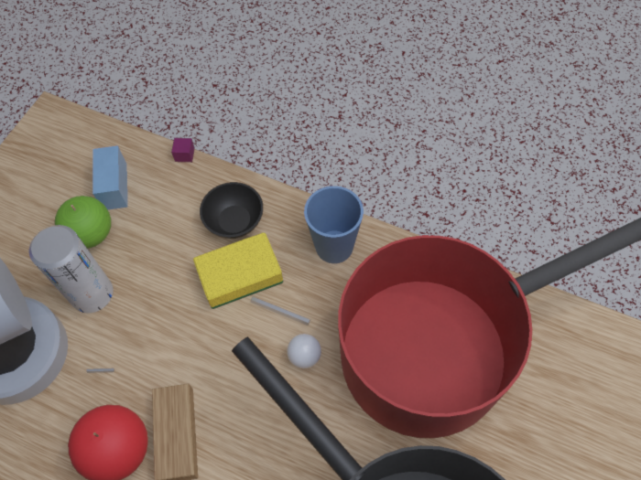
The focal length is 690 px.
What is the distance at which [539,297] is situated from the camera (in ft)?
2.763

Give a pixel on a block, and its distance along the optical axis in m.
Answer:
(174, 434), 0.751 m

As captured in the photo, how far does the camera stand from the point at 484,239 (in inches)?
74.25

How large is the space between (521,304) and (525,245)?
1200mm

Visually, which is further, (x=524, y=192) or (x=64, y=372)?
(x=524, y=192)

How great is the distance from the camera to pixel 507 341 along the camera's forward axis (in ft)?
2.579

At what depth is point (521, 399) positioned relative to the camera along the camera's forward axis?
784 mm

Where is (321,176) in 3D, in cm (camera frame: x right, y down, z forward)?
(0.4, -18.5, 199.6)

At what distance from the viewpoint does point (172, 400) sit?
769 millimetres

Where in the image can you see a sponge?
[238, 271]

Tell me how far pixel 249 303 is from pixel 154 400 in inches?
6.39

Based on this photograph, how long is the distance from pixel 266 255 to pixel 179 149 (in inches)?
8.14

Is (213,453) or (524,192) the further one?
(524,192)

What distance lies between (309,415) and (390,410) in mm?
90

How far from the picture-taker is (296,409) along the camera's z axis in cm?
65.6

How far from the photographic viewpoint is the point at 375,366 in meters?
0.803

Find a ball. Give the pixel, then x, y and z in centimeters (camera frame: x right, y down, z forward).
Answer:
(304, 351), at (-1.8, 12.6, 77.8)

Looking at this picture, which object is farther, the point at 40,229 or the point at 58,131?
the point at 58,131

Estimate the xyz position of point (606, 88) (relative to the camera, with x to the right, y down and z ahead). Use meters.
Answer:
(0.883, -0.469, 2.120)

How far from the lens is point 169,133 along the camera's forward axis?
2.081 metres
